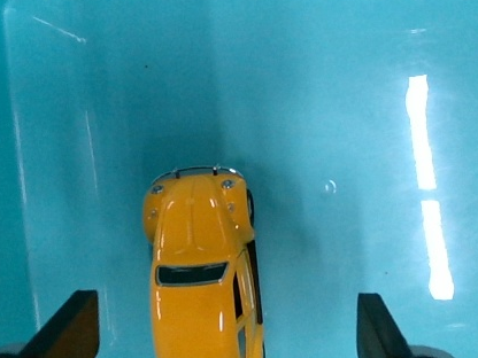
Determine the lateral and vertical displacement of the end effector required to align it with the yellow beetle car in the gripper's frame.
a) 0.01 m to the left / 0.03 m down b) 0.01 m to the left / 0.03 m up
b
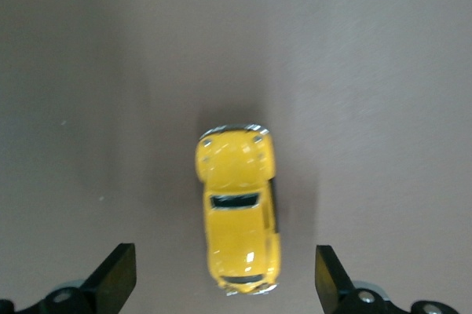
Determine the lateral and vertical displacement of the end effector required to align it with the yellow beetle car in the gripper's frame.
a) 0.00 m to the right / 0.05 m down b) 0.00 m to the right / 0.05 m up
b
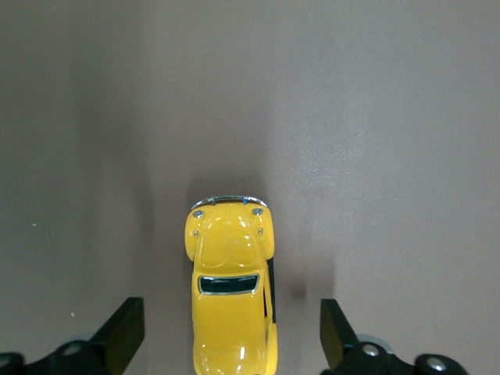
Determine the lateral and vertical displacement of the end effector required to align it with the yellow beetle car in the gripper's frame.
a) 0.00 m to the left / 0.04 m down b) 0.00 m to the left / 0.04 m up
b
